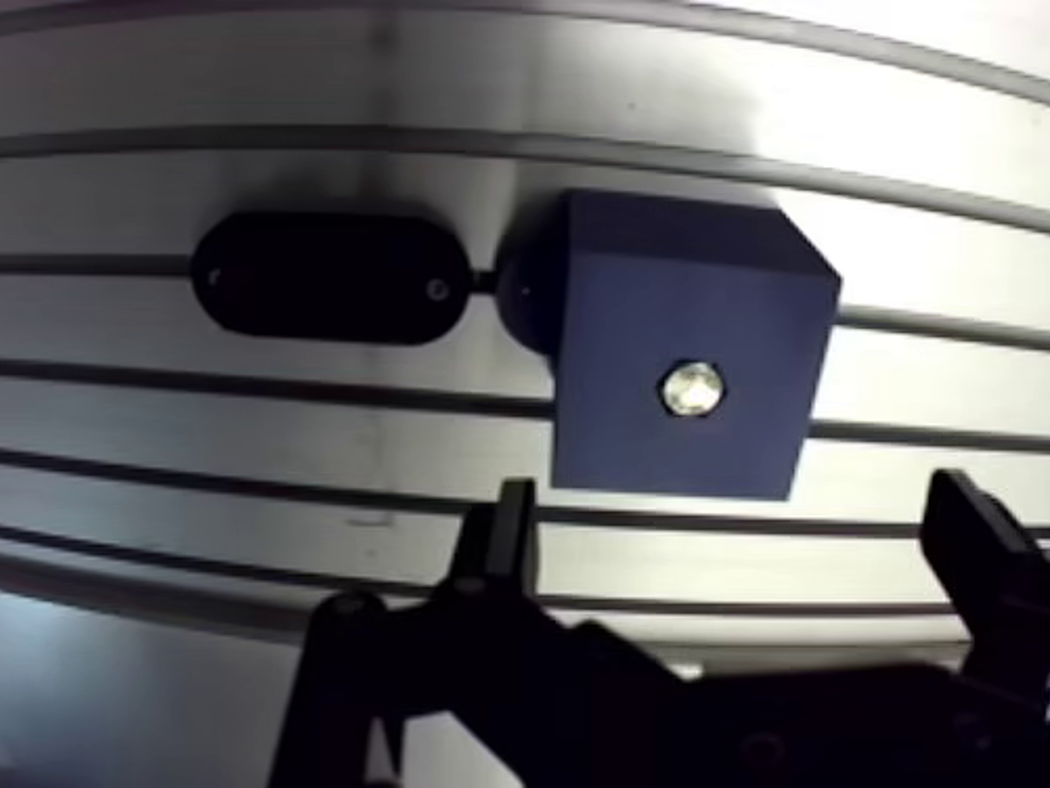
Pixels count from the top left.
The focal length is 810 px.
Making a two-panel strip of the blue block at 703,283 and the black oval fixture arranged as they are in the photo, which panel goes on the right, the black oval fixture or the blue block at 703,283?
the blue block
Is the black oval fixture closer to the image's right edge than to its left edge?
no
